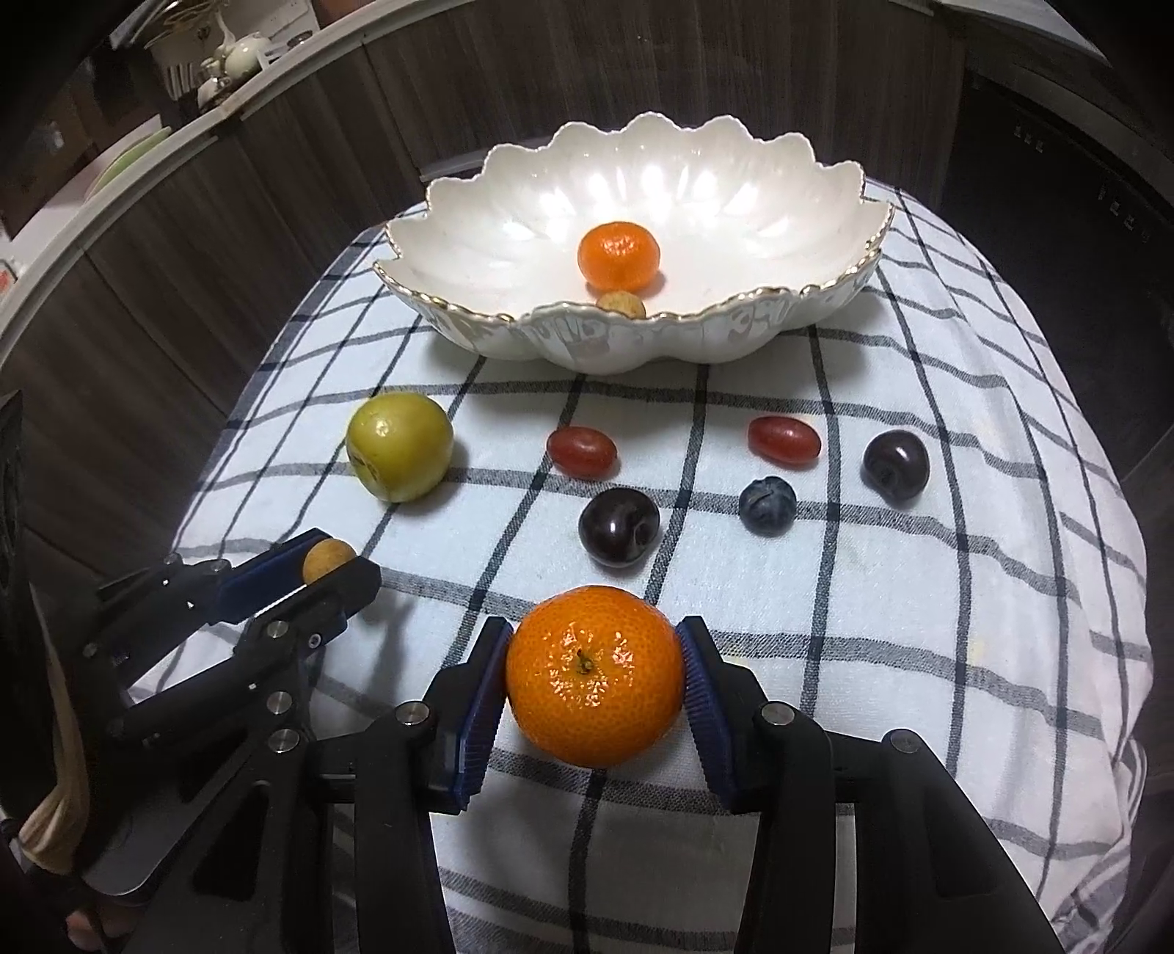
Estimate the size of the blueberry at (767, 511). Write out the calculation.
Actual size: about 2.2 cm
Edge pixels: (767, 476), (767, 537)
Size in the image = 537 - 476 = 61 px
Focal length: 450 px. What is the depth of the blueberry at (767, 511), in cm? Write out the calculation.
Depth = focal length * actual size / size in the image = 450 * 2.2 / 61 = 16.2 cm
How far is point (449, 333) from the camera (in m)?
0.177
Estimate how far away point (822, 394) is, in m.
0.184
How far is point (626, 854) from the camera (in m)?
0.112
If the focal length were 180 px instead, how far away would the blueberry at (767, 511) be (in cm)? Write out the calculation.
Depth = focal length * actual size / size in the image = 180 * 2.2 / 61 = 6.5 cm
